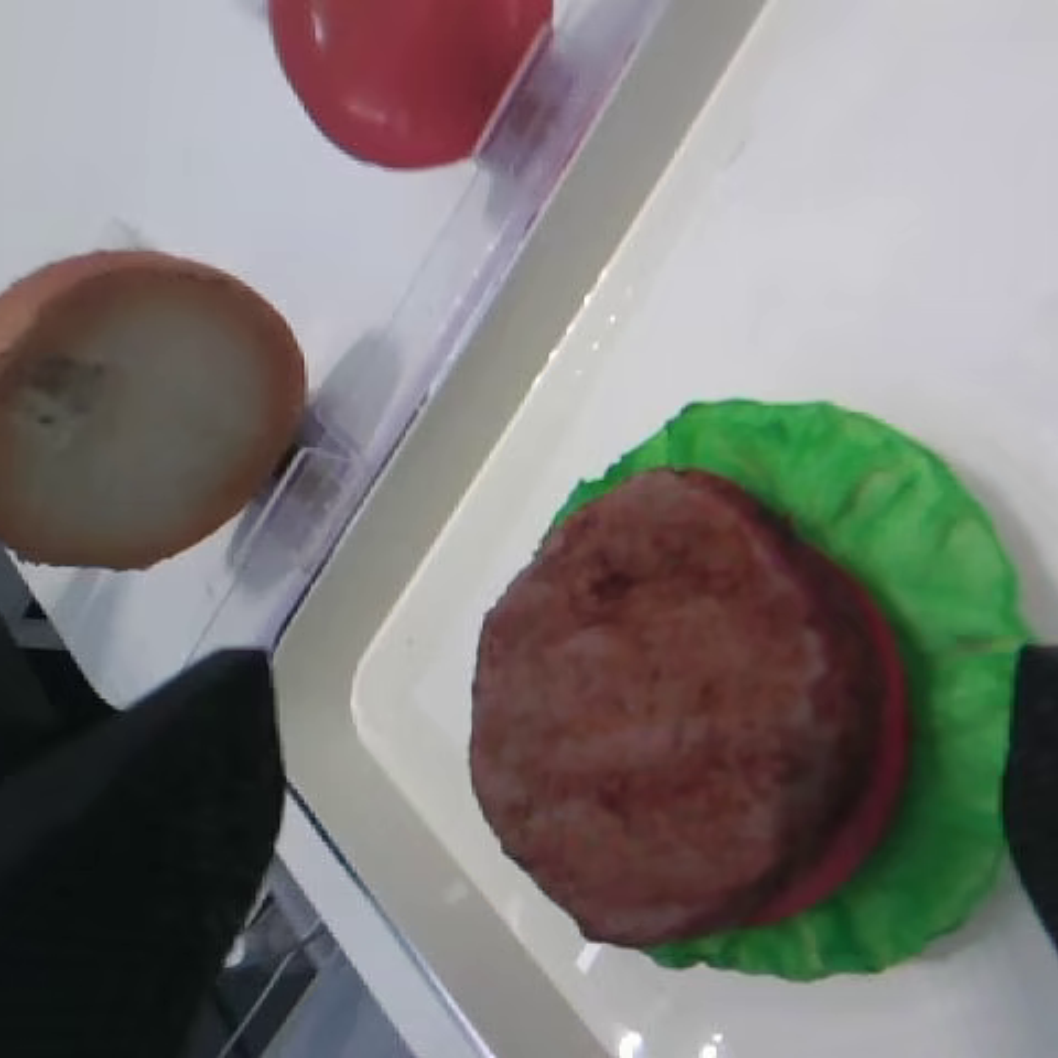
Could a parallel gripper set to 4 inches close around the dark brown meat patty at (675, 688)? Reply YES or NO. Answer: YES
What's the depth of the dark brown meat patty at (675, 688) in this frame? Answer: Approximately 19.7 centimeters.
